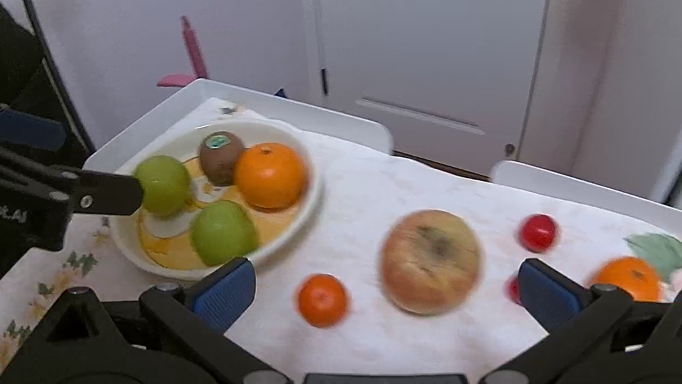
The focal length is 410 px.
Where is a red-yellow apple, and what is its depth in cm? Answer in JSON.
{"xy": [430, 261], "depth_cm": 25.2}
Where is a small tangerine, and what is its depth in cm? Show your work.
Pixel: (322, 300)
Opposite edges: (306, 278), (338, 323)
Apparent span = √((338 - 306)² + (323 - 278)²) = 55 px
Real span ≈ 3.8 cm
Distance = focal length × real span / apparent span = 410 × 3.8 / 55 = 28.3 cm
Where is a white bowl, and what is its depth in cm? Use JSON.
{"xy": [308, 206], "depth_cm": 32.2}
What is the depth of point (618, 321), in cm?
7.2
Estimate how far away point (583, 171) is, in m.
1.042
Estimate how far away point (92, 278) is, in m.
0.292
